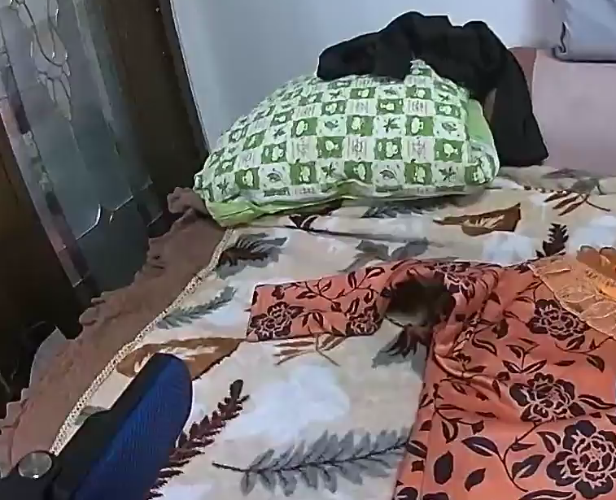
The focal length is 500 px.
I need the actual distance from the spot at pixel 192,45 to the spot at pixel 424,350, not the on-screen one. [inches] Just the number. 45.8
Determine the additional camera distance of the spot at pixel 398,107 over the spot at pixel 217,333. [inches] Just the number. 4.9
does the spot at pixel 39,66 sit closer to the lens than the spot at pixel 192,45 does Yes.
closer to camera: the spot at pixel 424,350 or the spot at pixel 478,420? spot at pixel 478,420
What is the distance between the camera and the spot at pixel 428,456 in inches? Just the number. 16.1
